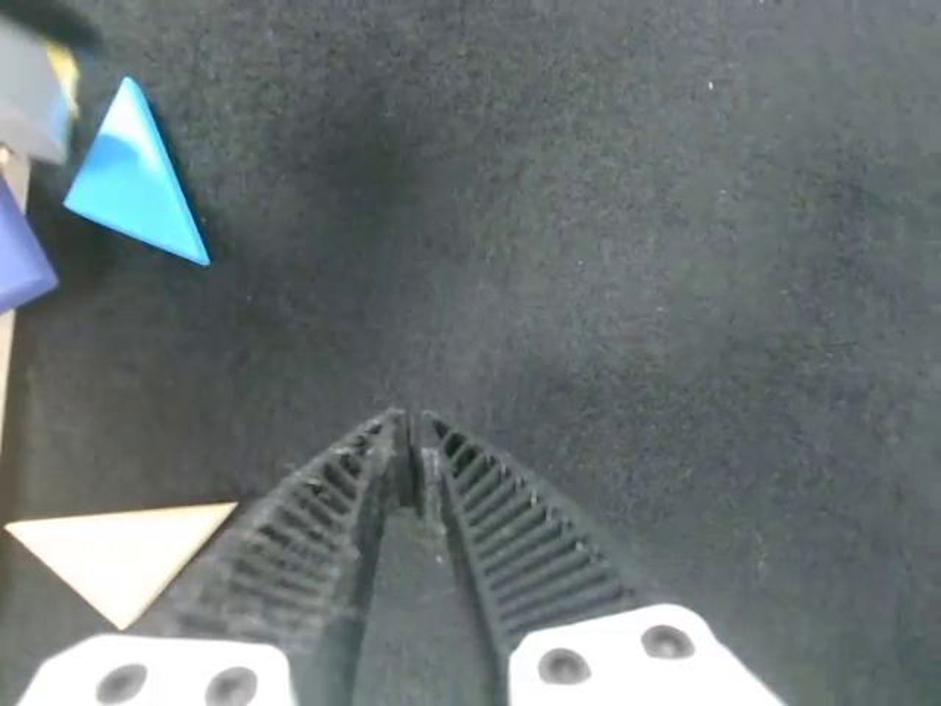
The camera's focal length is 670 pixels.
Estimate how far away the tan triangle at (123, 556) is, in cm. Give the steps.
Physical size ≈ 2.5 cm
Endpoints: (120, 512), (130, 624)
Apparent size = √((130 − 120)² + (624 − 512)²) = 112 px
Depth = focal length × physical size / apparent size = 670 × 2.5 / 112 = 15.0 cm
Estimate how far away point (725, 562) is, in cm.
16.0
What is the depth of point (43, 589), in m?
0.15
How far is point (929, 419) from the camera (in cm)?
16.6
